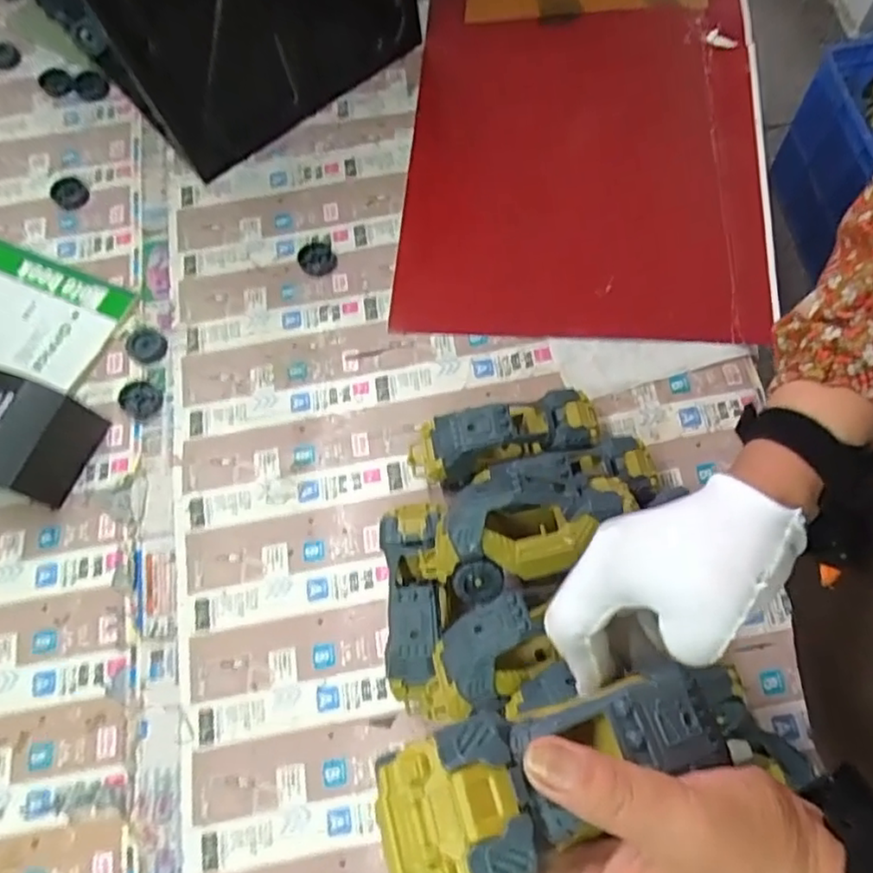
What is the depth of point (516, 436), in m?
0.556
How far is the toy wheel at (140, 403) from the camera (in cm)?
65.3
